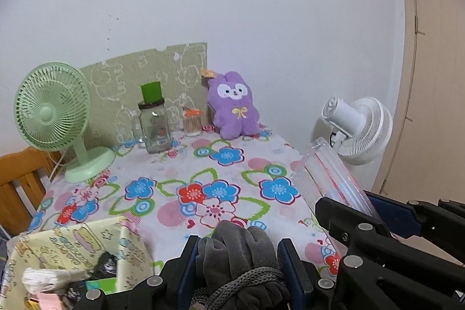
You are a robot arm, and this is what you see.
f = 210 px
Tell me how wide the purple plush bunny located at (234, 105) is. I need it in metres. 0.13
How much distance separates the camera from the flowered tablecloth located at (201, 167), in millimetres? 477
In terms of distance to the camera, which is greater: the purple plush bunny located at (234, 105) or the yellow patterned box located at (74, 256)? purple plush bunny
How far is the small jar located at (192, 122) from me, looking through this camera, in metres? 0.59
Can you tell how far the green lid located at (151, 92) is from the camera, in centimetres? 46
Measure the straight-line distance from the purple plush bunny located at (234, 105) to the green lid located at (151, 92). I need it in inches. 9
